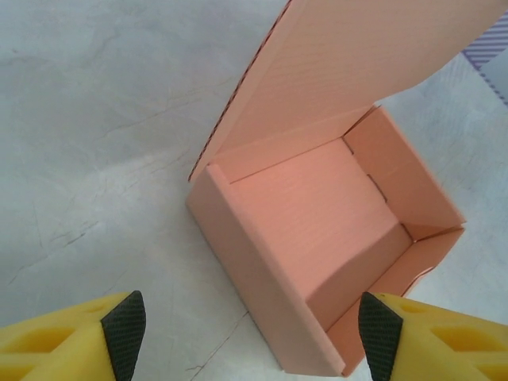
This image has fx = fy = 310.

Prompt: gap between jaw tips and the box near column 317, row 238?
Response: 112 mm

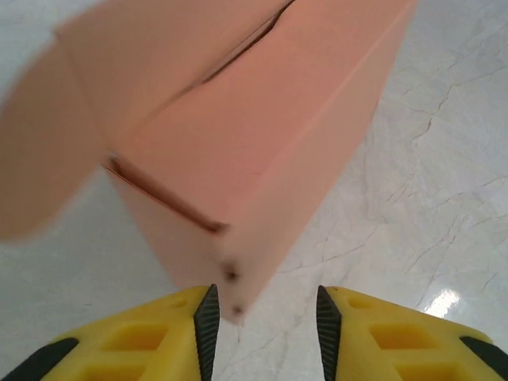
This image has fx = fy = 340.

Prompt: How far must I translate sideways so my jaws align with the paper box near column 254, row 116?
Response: 4 mm left

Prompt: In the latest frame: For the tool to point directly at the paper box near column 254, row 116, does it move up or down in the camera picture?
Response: Up

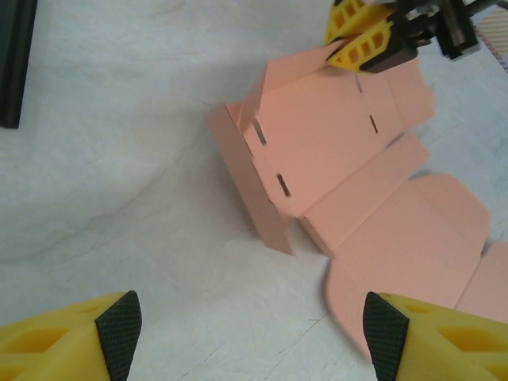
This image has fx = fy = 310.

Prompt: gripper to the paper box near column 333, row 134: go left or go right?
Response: Right

